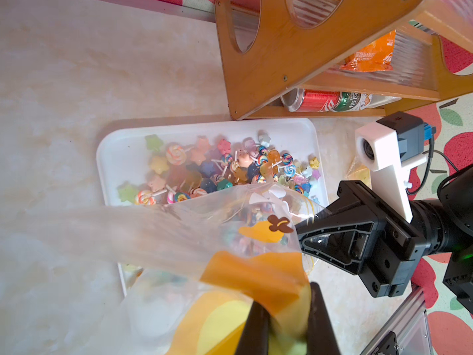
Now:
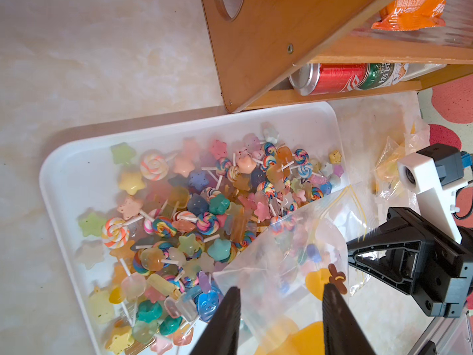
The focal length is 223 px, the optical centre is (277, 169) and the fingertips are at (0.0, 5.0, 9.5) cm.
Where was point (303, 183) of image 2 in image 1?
[287, 180]
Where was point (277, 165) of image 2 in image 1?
[269, 163]
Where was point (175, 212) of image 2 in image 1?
[191, 189]
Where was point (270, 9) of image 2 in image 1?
[273, 52]
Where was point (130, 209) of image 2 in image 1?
[157, 184]
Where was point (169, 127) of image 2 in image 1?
[189, 126]
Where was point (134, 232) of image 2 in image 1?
[158, 201]
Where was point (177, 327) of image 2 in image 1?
[186, 283]
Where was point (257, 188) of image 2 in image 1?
[252, 179]
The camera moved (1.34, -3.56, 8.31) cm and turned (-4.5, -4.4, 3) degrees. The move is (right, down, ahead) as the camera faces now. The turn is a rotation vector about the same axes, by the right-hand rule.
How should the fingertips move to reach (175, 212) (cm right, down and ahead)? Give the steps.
Match in image 1: (191, 189)
Lens distortion: small
Corrected for the turn = (191, 189) rotated by (4.5, 4.4, -3) degrees = (211, 175)
Disparity in y = 175 - 212 = -37 px
Pixels from centre = 175 - 169 = 6 px
Depth = (focal length * move down - pixels from centre * move ahead) / disparity = (223 * (-3.56) - 6 * 8.31) / (-37) = (-793.88 - 49.86) / (-37) = -843.74 / (-37) = 22.8 cm
Right of the camera ~ -10.4 cm
Down from the camera ~ 4.1 cm
Offset = (right, down, depth) - fingertips = (-10.4, 4.1, 22.8) - (0.0, 5.0, 9.5) = (-10.4, -0.9, 13.3) cm
If I closed now, would that point be between the fingertips? no
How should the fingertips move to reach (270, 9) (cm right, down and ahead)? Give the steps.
Match in image 1: (273, 52)
Lens distortion: small, but non-square pixels can throw off triangulation
Estimated depth ~ 17.7 cm
Right of the camera ~ -0.5 cm
Down from the camera ~ -11.9 cm
Offset = (right, down, depth) - fingertips = (-0.5, -11.9, 17.7) - (0.0, 5.0, 9.5) = (-0.5, -16.9, 8.2) cm
If I closed now, would that point be between the fingertips? no
